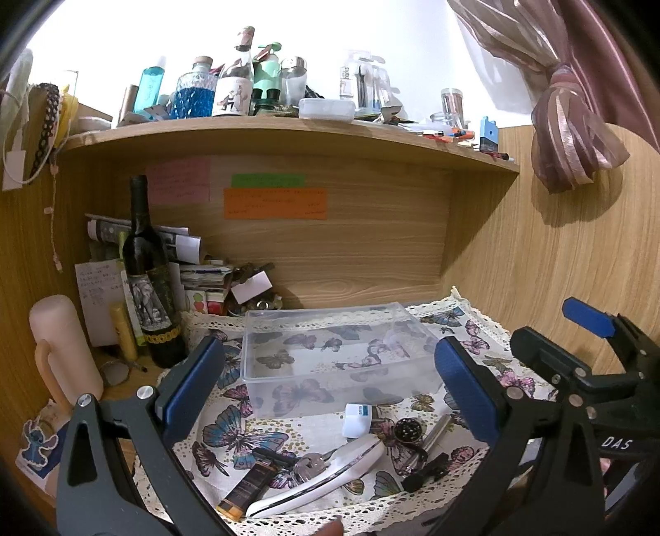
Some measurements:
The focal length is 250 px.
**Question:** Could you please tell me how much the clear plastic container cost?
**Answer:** The photo can't show its price.

**Question:** Is the distance from the camera to the butterfly-print cloth located at 230,433 smaller than the distance from the camera to the point located at 425,472? Return a boolean.
**Answer:** False

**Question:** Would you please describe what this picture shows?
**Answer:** A black gripper with blue pads reaches toward a wooden corner unit, where a clear plastic container and various small items sit on a butterfly-patterned cloth below a shelf of bottles.

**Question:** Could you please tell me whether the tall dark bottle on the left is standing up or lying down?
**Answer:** The tall dark bottle is standing upright.

